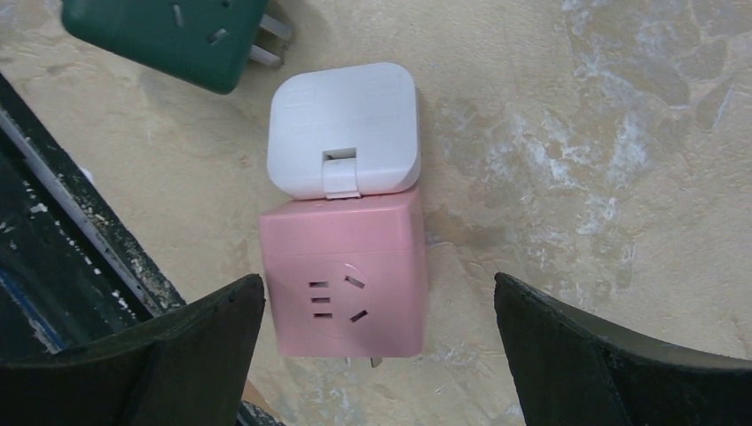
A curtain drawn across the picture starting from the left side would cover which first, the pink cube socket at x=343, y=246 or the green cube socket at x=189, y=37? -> the green cube socket
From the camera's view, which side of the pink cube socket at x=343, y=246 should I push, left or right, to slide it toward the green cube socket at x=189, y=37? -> right
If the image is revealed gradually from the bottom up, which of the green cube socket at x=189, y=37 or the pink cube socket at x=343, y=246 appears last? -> the green cube socket
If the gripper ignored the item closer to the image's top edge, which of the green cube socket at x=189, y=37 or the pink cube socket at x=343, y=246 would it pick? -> the pink cube socket
